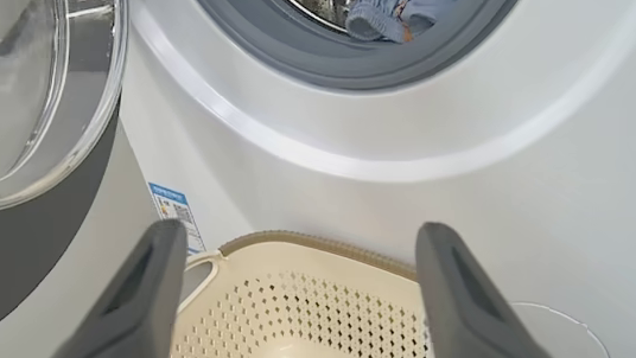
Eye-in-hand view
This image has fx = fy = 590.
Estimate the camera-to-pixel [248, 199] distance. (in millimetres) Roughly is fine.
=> 599
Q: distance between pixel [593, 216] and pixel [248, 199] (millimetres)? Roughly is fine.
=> 324
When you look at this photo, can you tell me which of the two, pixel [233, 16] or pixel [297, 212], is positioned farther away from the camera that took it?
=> pixel [297, 212]
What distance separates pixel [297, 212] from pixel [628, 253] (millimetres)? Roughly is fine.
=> 280
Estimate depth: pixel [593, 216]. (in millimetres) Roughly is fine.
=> 393
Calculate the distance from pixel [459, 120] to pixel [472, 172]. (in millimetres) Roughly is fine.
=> 38
